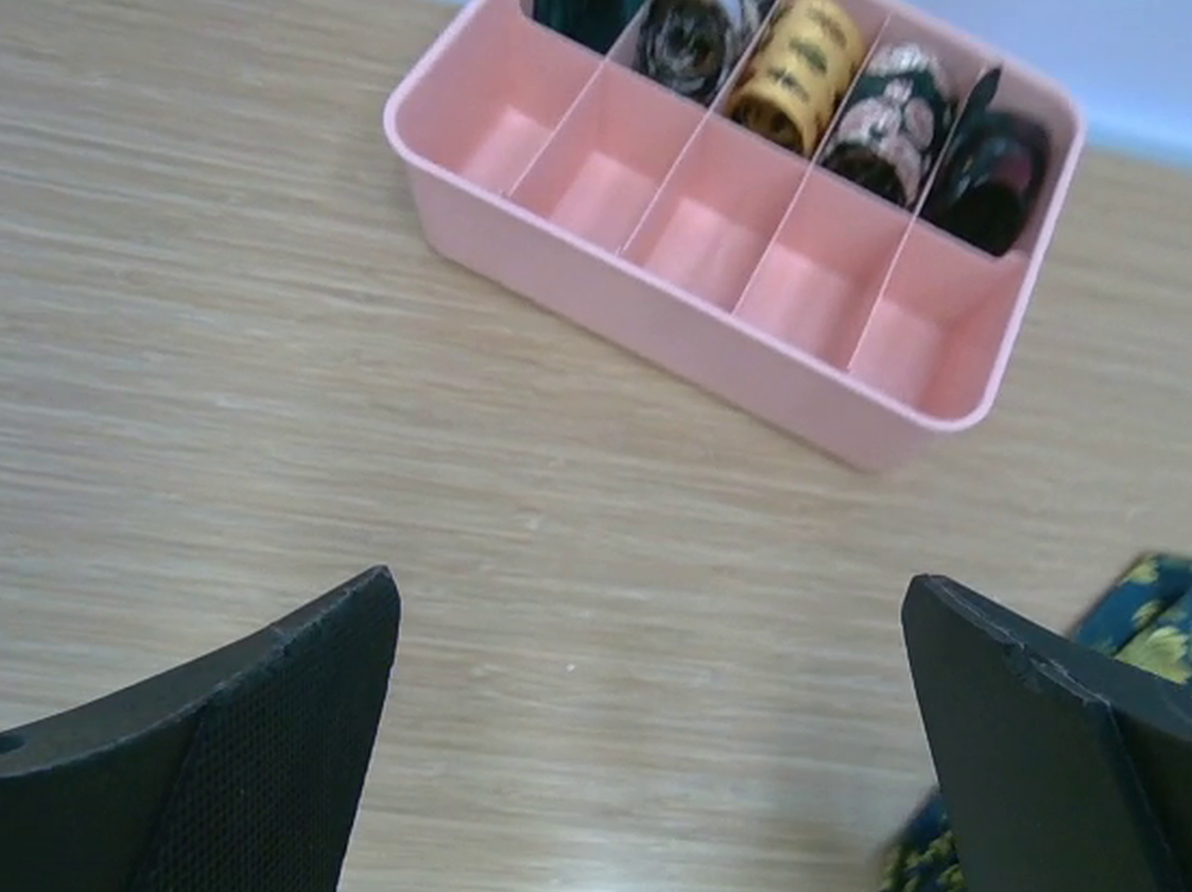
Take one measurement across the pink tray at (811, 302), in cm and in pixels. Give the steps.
Real span ≈ 30.6 cm
Edge pixels: (456, 17), (1025, 310)
Span in pixels = √((1025 - 456)² + (310 - 17)²) = 640 px
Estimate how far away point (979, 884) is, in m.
0.119
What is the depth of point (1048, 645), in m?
0.110
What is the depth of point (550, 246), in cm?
38.4
